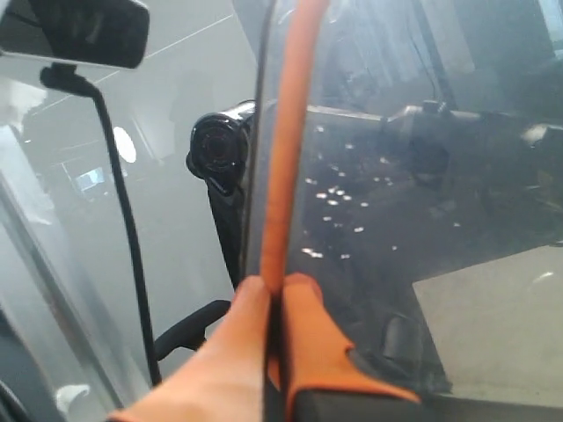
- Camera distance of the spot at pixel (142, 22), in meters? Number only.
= 0.142
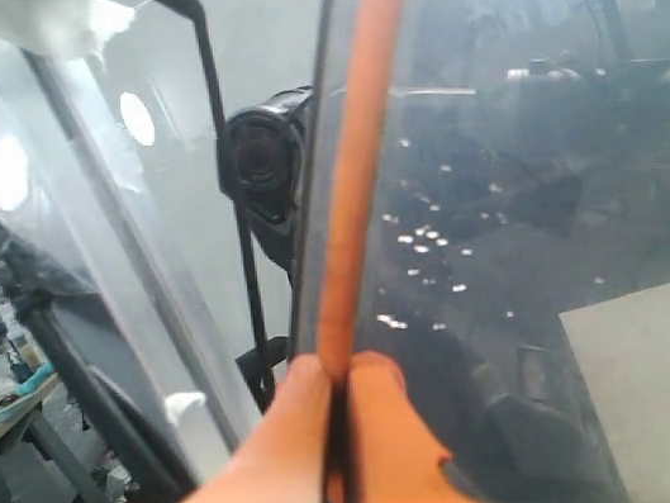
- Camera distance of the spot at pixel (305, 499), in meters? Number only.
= 0.072
